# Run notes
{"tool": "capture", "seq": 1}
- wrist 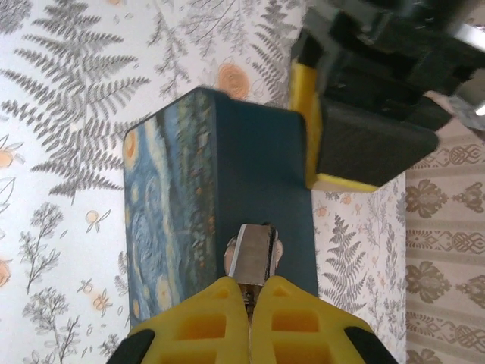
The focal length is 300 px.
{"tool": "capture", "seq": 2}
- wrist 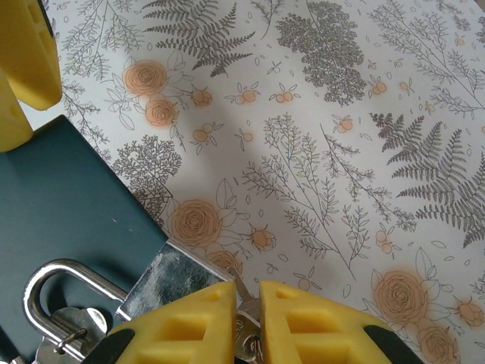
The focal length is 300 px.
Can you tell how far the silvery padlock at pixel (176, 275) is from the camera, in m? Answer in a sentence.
The camera is 0.096 m from the silvery padlock at pixel (176, 275).
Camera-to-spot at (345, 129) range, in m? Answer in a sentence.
The camera is 0.276 m from the spot at (345, 129).
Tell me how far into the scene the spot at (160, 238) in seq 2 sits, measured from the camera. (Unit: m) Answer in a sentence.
It's 0.112 m away.
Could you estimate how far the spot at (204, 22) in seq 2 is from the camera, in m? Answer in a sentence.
That's 0.304 m.
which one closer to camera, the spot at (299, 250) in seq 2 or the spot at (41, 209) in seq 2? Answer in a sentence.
That's the spot at (41, 209) in seq 2.
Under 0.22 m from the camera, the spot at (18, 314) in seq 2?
yep
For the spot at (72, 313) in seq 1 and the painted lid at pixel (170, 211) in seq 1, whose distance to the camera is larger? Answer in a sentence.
That's the spot at (72, 313) in seq 1.
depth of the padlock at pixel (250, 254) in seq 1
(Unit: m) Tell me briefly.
0.094 m or so.
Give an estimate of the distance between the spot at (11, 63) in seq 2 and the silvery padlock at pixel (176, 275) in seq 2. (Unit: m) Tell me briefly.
~0.131 m
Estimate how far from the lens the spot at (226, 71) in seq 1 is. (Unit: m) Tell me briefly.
Close to 0.307 m.
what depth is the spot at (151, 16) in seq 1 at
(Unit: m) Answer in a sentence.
The camera is 0.261 m from the spot at (151, 16) in seq 1.
